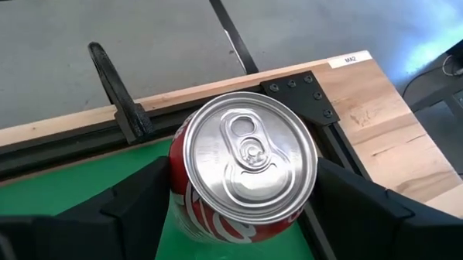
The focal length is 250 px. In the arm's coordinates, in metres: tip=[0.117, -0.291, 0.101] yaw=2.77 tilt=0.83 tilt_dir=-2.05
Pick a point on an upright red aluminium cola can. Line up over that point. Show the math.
Upright red aluminium cola can: at (242, 166)
Where the gripper would land: (242, 167)
Offset right in the picture ≈ -0.003 m
Offset up in the picture ≈ -0.004 m
Picture right, in the arm's axes = (cos(yaw), sin(yaw)) = (cos(2.77), sin(2.77)) = (-0.932, 0.363)
Picture up, in the arm's axes = (-sin(yaw), cos(yaw)) = (-0.363, -0.932)
Move = offset right * picture right + offset up * picture up = -0.003 * (-0.932, 0.363) + (-0.004) * (-0.363, -0.932) = (0.004, 0.003) m
New position = tip + move = (0.117, -0.291) + (0.004, 0.003) = (0.121, -0.288) m
Length of the move = sqrt(0.004^2 + 0.003^2) = 0.005 m
Lined up to begin with (within 0.02 m)? 0.005 < 0.02, so yes
